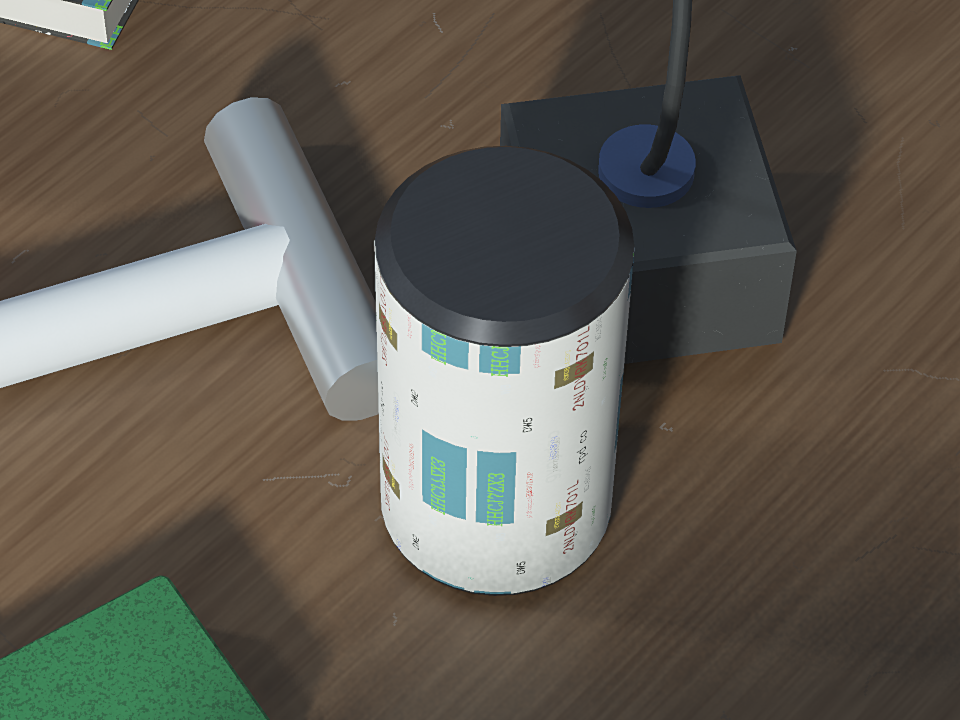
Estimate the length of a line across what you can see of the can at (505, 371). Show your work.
Real size ≈ 6.4 cm
Edges: (378, 371), (623, 371)
Size in pixels = 623 - 378 = 245 px
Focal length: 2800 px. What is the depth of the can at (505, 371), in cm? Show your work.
Distance = focal length · real size / size in pixels = 2800 · 6.4 / 245 = 73.1 cm
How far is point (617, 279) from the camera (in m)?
0.702
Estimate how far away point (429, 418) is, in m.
0.725
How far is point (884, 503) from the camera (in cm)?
80.7
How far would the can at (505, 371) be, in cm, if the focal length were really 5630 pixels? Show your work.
Distance = focal length · real size / size in pixels = 5630 · 6.4 / 245 = 147.1 cm
